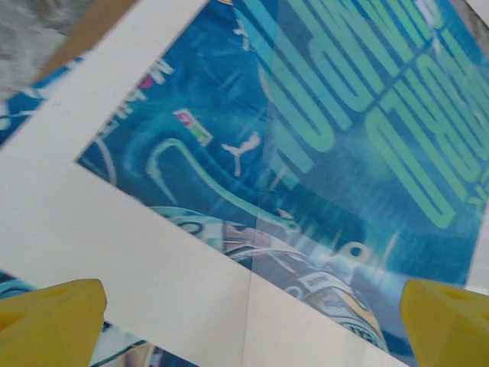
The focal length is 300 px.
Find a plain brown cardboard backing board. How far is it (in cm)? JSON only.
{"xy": [102, 15], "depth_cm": 14.7}
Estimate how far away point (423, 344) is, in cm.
8.2
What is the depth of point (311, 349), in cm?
16.5
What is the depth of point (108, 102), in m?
0.142
